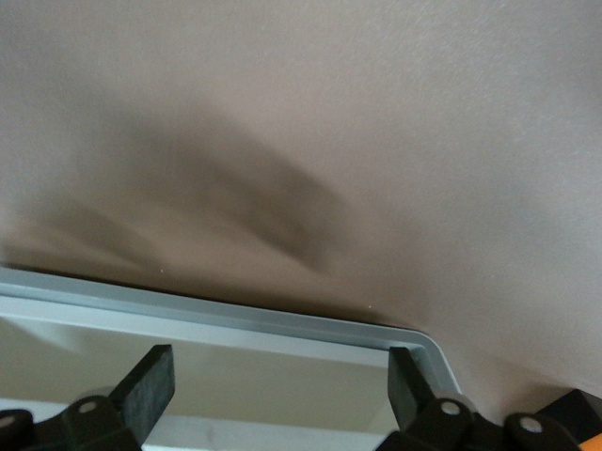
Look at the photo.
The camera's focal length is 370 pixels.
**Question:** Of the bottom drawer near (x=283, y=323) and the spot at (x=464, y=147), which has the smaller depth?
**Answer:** The spot at (x=464, y=147).

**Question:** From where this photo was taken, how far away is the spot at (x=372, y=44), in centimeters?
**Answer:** About 14.3 cm.

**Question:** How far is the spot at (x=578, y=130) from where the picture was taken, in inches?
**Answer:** About 6.4 in.

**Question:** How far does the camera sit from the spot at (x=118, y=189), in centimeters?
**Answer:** About 17.8 cm.

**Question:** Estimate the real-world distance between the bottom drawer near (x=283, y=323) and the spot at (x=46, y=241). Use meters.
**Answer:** About 0.137 m.

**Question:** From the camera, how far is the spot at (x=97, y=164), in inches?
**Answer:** About 6.7 in.

